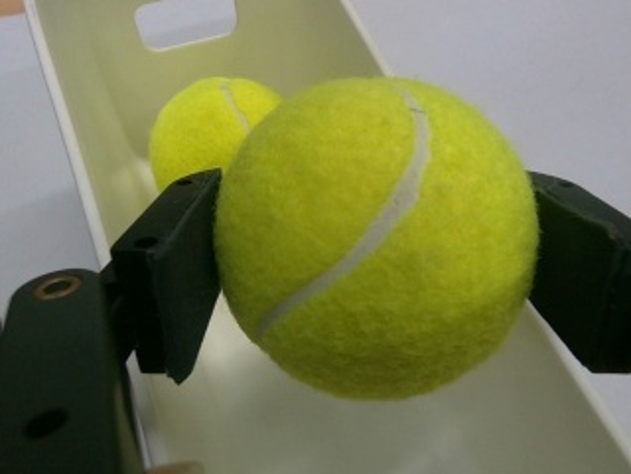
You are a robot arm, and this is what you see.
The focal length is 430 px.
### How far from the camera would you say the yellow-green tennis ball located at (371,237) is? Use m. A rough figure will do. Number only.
0.07

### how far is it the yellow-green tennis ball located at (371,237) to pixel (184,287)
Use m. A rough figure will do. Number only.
0.04

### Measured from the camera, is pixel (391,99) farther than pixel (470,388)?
Nope.

